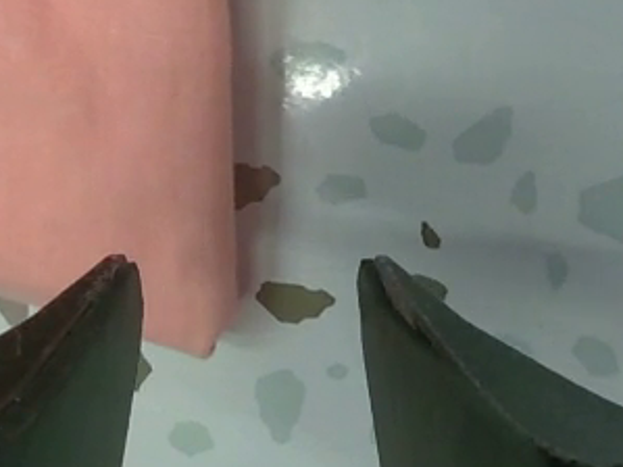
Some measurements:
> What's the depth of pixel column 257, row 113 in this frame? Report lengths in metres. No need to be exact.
It's about 0.18 metres away.
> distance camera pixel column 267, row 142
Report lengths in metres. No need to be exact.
That's 0.18 metres.
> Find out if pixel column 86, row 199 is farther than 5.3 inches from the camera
yes
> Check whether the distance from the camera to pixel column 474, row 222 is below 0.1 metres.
no
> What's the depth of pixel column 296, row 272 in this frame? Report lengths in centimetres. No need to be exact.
19 centimetres, roughly.
